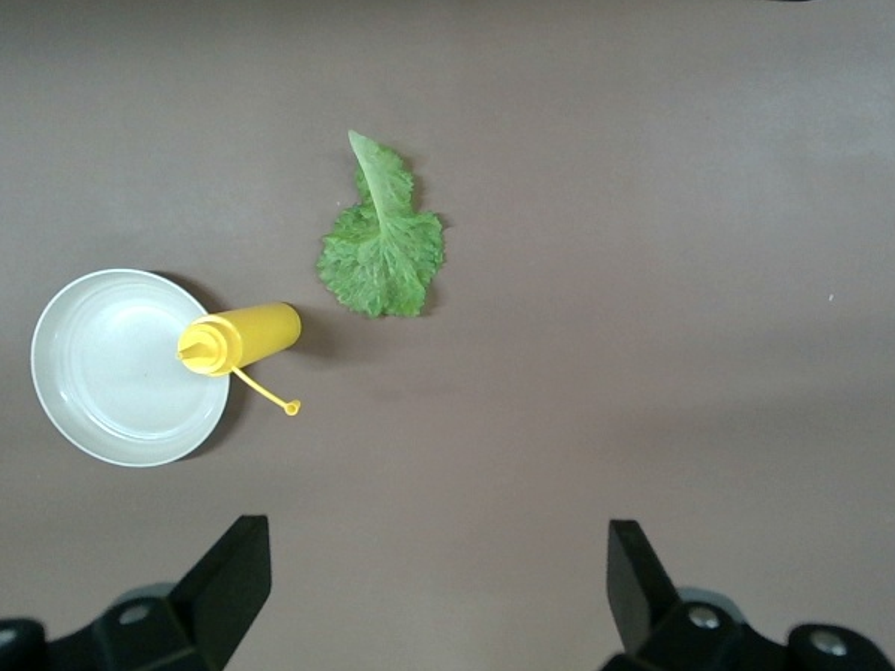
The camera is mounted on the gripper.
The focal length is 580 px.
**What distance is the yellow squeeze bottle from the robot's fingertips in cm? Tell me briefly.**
31.9 centimetres away.

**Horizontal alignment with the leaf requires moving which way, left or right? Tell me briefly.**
Should be left.

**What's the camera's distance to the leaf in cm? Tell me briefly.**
Close to 54.4 centimetres.

